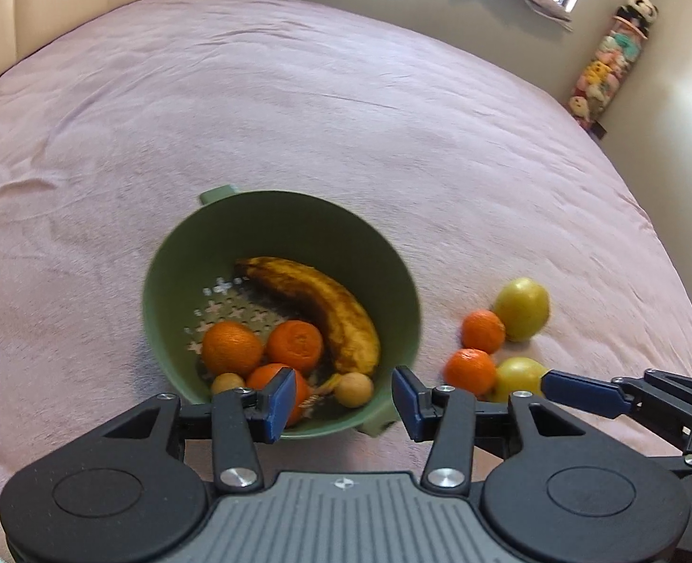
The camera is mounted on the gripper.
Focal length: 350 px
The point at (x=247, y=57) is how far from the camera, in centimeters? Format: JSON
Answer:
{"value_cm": 63.7}
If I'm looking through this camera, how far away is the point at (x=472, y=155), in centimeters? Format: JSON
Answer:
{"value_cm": 59.2}
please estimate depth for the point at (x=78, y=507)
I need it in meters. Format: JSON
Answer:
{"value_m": 0.040}
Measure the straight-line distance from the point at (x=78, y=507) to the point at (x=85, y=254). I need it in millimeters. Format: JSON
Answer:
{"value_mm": 327}
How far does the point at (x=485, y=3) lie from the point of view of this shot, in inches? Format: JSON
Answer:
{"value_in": 60.4}
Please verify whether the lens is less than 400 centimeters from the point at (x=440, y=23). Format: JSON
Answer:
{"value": true}
